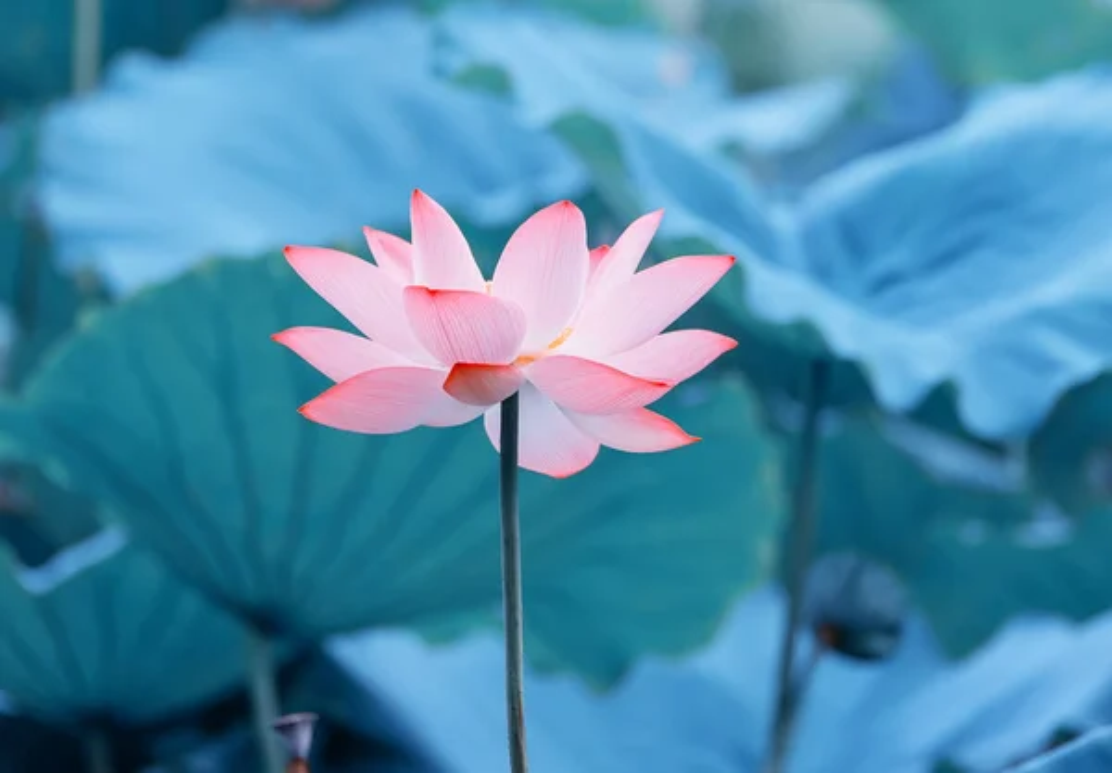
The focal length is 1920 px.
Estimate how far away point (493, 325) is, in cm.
75.7
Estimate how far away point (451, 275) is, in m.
0.79
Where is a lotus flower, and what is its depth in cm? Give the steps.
Position in the image: (508, 336)
Edge pixels: (275, 336), (734, 343)
Apparent size = √((734 - 275)² + (343 - 336)²) = 459 px
Physical size ≈ 18.6 cm
Depth = focal length · physical size / apparent size = 1920 · 18.6 / 459 = 77.8 cm
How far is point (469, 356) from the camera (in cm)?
76.6
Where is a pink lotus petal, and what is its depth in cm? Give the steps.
Position in the image: (645, 304)
Edge pixels: (562, 351), (731, 256)
Apparent size = √((731 - 562)² + (351 - 256)²) = 194 px
Physical size ≈ 7.8 cm
Depth = focal length · physical size / apparent size = 1920 · 7.8 / 194 = 77.2 cm
